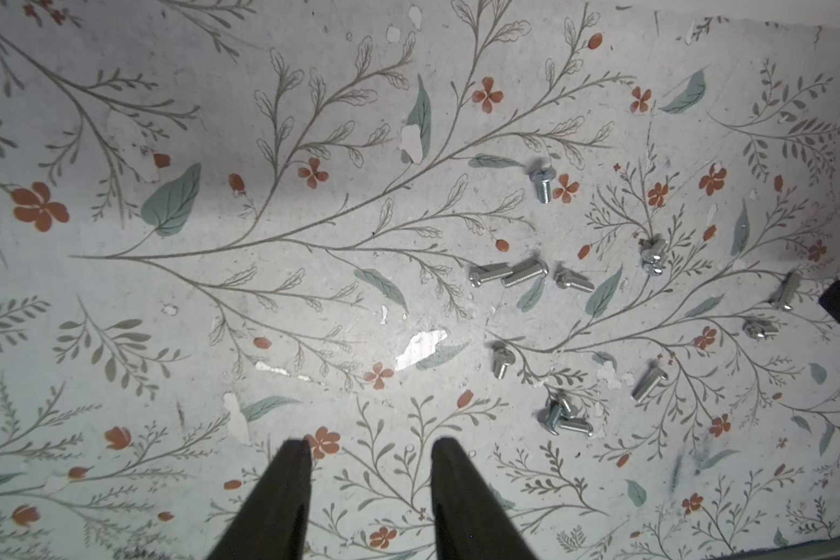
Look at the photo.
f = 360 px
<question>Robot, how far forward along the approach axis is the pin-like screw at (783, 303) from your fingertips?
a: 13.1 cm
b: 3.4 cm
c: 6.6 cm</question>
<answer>a</answer>
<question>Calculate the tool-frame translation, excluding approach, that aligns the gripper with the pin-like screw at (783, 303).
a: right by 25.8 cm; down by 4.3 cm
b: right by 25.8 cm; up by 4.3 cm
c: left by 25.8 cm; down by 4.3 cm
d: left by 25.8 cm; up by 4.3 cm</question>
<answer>a</answer>
